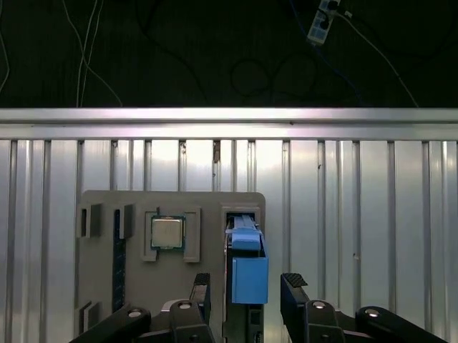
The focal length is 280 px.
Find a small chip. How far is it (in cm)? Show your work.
Position in the image: (166, 229)
Opposite edges: (167, 217), (167, 248)
Apparent span = 248 - 217 = 31 px
Actual span ≈ 3.3 cm
Depth = focal length · actual span / apparent span = 280 · 3.3 / 31 = 29.8 cm
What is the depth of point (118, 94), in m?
1.187
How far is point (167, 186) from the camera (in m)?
0.325
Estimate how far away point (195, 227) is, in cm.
30.7
